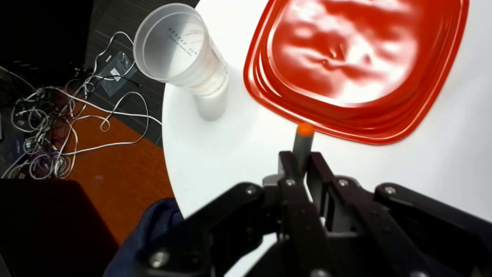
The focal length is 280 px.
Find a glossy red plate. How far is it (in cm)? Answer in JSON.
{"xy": [351, 58], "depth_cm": 34.5}
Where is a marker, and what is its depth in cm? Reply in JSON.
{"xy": [305, 134], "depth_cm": 15.5}
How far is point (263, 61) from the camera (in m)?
0.383
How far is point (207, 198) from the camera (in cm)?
39.7
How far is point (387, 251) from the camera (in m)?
0.078
